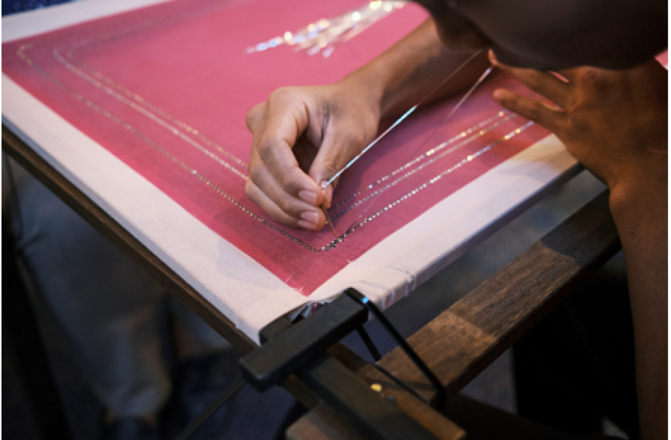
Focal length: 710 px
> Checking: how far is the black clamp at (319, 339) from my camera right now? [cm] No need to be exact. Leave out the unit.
73
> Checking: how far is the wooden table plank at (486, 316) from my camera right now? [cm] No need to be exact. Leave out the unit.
81
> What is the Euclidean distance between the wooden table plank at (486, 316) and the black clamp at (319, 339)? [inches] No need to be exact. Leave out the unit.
8
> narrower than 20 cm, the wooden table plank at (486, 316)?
yes
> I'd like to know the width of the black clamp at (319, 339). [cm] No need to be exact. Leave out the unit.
5
